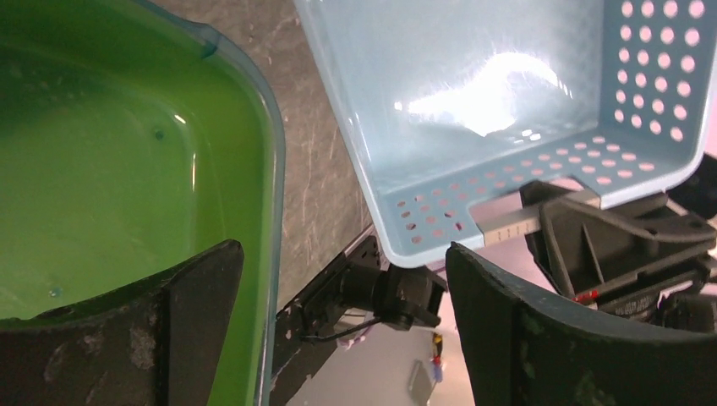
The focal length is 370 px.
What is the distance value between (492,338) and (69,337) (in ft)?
0.308

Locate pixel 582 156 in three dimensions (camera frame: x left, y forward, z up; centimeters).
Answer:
(-16.9, 27.1, 3.7)

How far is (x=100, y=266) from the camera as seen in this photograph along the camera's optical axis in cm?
27.2

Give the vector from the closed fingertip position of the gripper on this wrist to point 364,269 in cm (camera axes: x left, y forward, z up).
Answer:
(-1.7, 38.7, -7.6)

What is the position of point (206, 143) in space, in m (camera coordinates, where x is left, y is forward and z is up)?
(0.130, 0.313, 0.053)

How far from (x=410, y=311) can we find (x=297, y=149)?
0.245 m

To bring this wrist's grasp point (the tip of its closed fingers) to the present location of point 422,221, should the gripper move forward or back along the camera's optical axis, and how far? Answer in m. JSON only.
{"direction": "forward", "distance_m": 0.112}

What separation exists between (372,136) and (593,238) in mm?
169

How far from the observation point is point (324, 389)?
1.745ft

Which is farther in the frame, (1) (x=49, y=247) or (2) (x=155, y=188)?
(2) (x=155, y=188)

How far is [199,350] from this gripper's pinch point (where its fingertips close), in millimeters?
64

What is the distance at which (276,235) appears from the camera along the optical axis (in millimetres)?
305

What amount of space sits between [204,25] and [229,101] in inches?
2.22

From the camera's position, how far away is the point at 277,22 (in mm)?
416

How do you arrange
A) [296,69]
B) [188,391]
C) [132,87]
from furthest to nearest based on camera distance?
1. [296,69]
2. [132,87]
3. [188,391]

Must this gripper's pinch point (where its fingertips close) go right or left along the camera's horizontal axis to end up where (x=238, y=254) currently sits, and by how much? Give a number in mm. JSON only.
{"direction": "left", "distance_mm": 41}

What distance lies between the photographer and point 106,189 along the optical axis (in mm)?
272

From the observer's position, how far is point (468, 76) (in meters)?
0.284

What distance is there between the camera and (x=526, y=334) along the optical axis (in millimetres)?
79

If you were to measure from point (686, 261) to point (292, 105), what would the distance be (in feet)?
1.298

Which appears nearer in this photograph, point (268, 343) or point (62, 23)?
point (62, 23)

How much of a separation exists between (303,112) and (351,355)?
1.278 feet

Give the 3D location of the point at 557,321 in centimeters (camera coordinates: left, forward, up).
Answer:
(-3.9, 7.0, -2.3)

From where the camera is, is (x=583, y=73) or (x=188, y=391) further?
(x=583, y=73)

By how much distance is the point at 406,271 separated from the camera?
1.546ft

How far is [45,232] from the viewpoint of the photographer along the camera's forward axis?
243 mm

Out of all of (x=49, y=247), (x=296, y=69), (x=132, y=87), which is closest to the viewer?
(x=49, y=247)
